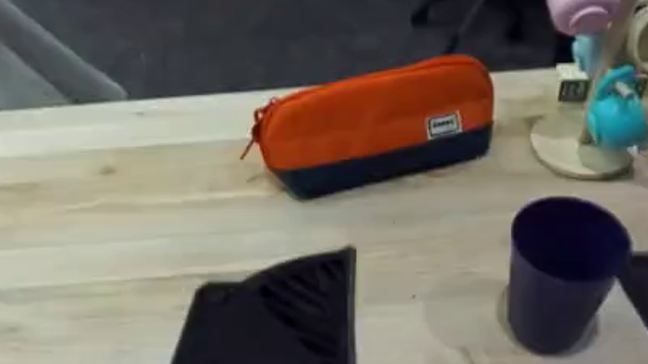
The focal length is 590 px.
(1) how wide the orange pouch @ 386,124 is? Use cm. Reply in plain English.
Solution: For the orange pouch @ 386,124, the width is 10.3 cm.
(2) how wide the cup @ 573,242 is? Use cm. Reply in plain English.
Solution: For the cup @ 573,242, the width is 7.1 cm.
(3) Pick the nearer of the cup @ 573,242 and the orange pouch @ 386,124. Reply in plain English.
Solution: Of the cup @ 573,242 and the orange pouch @ 386,124, the one in front from the camera's view is the cup.
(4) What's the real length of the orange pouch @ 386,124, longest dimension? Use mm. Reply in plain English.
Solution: Measured end to end, the orange pouch @ 386,124 is approximately 229 mm.
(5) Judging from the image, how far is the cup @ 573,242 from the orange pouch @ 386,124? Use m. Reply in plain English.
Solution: The Euclidean distance from the cup @ 573,242 to the orange pouch @ 386,124 measures 0.205 m.
